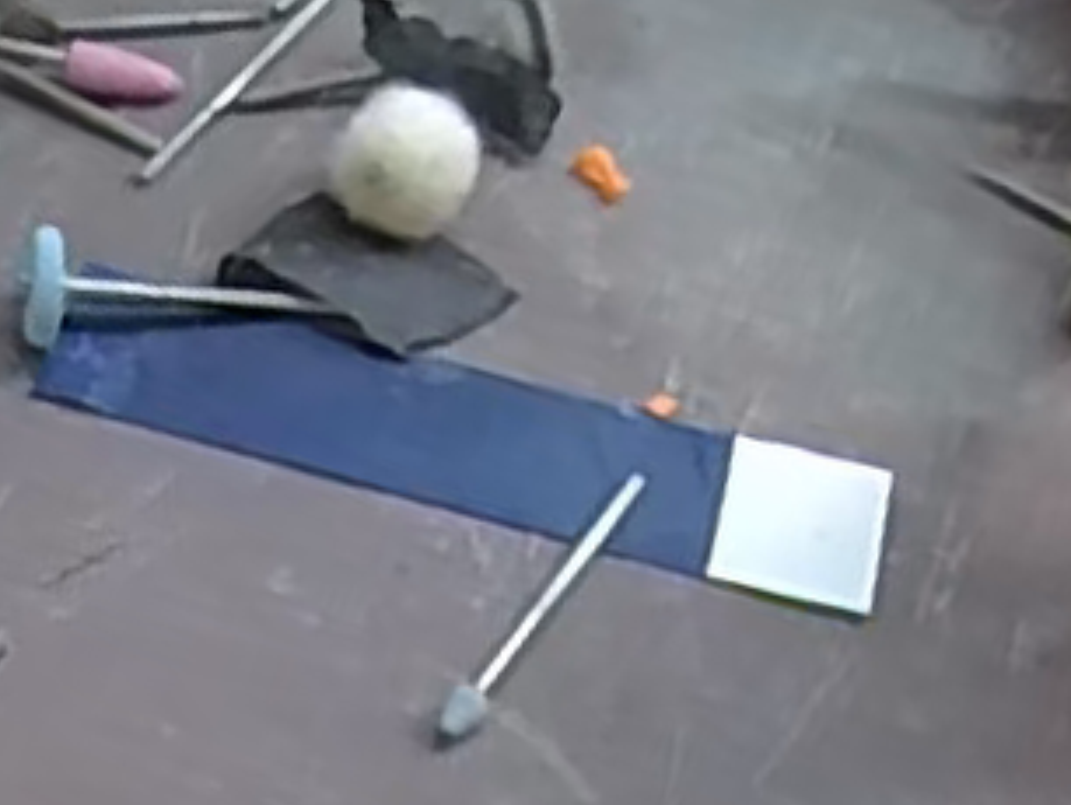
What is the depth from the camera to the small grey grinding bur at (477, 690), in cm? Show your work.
Edges: (629, 475), (438, 746)
Real span across the line of sight ≈ 3.8 cm
Span in pixels = sqrt((629 - 438)^2 + (746 - 475)^2) = 332 px
Focal length ≈ 2040 px
Depth = focal length * real span / span in pixels = 2040 * 3.8 / 332 = 23.3 cm
